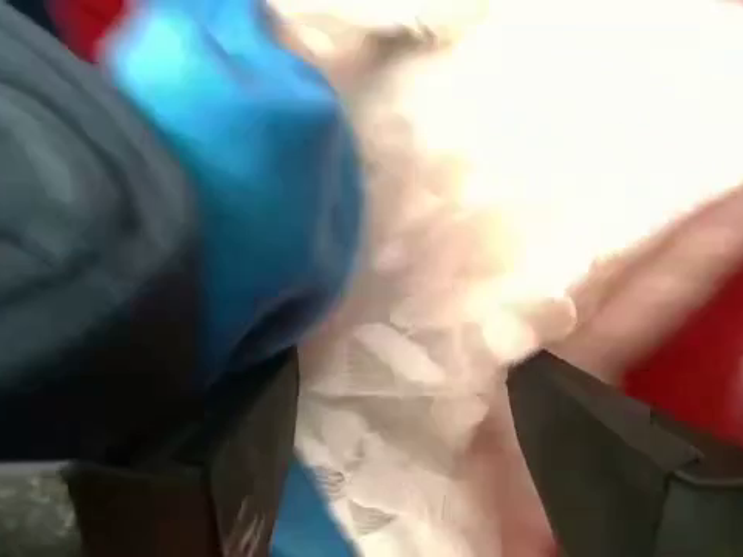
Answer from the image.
Relative to the gripper's current aim, how far over and up or down is the garment located at (x=28, y=239)?
[A] left: 53 millimeters, down: 38 millimeters
[B] right: 53 millimeters, down: 38 millimeters
[C] left: 53 millimeters, up: 38 millimeters
[D] right: 53 millimeters, up: 38 millimeters
C
what is distance of the garment located at (x=28, y=239) to the camera
[A] 65 millimeters
[B] 493 millimeters
[C] 251 millimeters
[D] 128 millimeters
A
